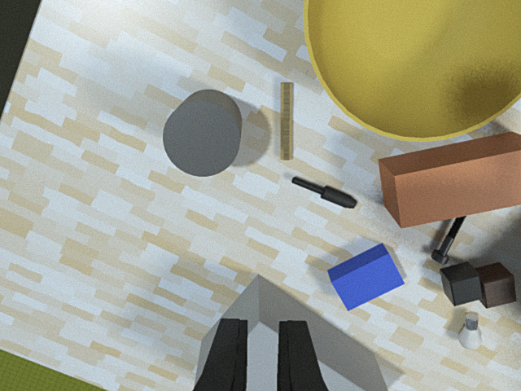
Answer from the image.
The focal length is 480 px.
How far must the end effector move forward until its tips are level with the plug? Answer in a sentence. That'd be 11.5 in.
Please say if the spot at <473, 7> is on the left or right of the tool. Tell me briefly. Right, I think.
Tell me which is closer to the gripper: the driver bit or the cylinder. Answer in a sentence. It's the cylinder that's closer.
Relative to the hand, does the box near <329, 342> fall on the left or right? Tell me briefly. Going by the photo, right.
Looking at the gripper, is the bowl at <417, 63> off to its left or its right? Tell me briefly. Right, judging by the image.
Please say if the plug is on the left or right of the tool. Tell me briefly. Looks like right.
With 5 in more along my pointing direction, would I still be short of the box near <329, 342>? Yes.
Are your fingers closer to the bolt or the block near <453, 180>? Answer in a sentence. The block is the nearer one.
